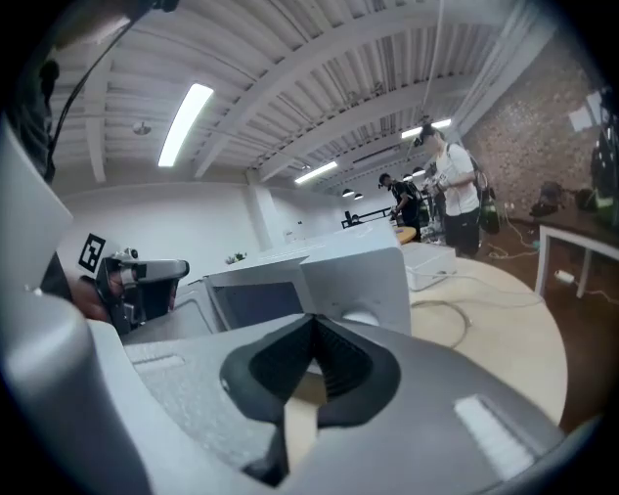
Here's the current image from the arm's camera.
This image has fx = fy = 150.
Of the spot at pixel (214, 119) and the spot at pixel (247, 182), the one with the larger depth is the spot at pixel (247, 182).
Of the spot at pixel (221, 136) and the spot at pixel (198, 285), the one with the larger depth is the spot at pixel (221, 136).
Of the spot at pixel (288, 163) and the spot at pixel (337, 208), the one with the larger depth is the spot at pixel (337, 208).
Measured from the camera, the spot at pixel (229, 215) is 9.2 ft away.
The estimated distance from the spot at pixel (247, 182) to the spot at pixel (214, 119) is 5.7 ft.
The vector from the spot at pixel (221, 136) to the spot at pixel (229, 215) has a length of 5.2 ft.
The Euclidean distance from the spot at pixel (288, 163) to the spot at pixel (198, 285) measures 10.7 ft.
